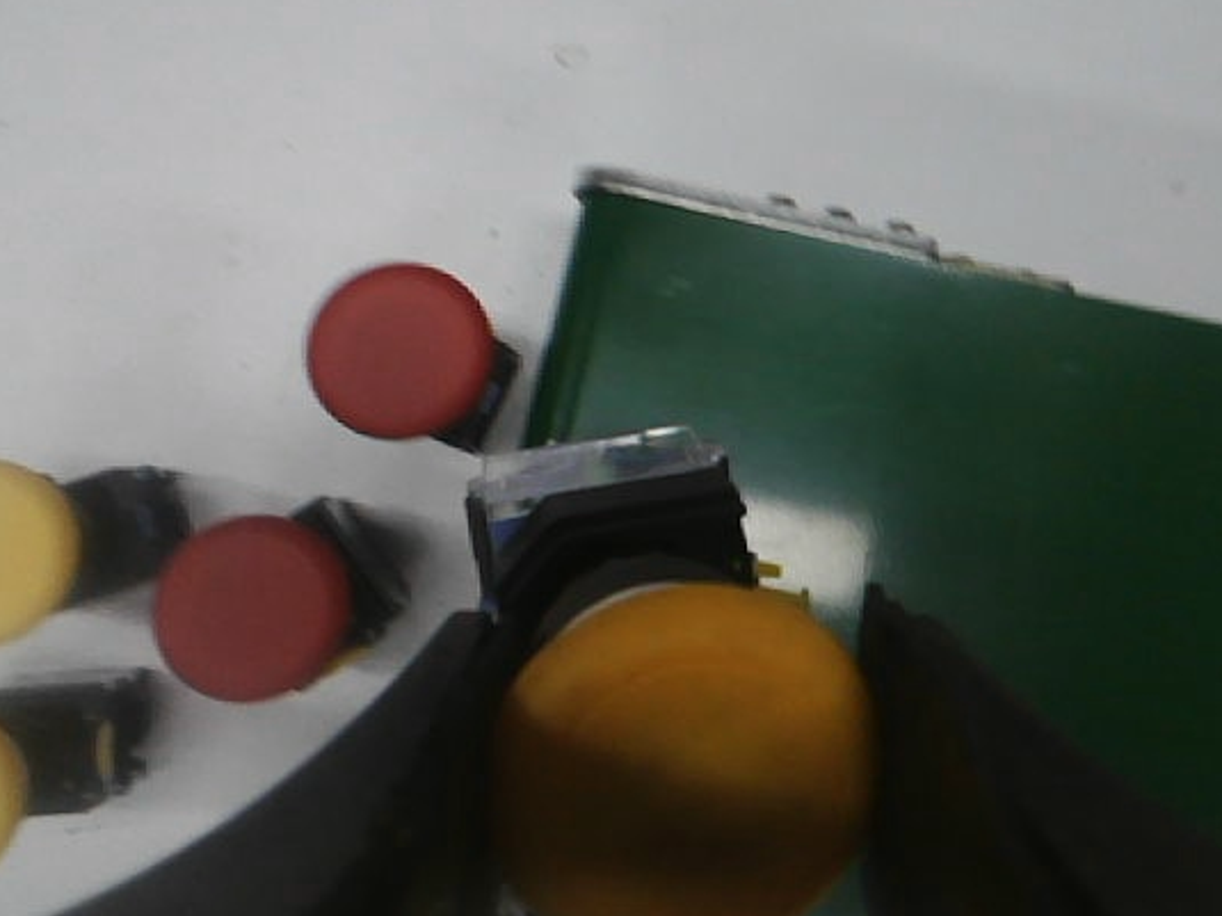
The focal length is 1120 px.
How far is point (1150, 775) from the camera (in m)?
0.25
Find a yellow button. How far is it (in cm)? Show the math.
Location: (17, 533)
Opposite edges: (17, 464), (17, 636)
Apparent span = 636 − 464 = 172 px
Physical span ≈ 3.4 cm
Depth = focal length × physical span / apparent span = 1120 × 3.4 / 172 = 22.1 cm
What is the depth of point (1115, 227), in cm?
32.6
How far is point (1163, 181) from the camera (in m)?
0.33
